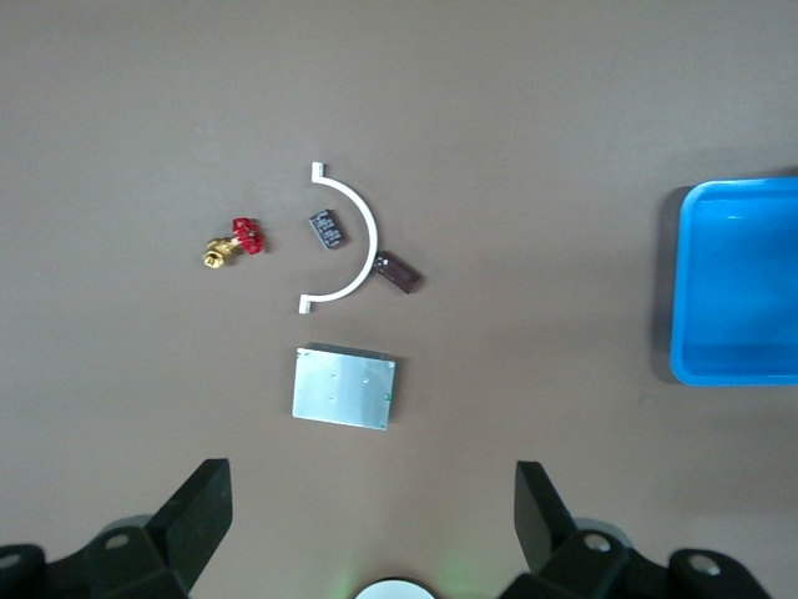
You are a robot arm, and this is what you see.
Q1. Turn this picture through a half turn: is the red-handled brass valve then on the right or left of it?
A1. Right

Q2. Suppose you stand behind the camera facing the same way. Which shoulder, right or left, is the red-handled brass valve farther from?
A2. Right

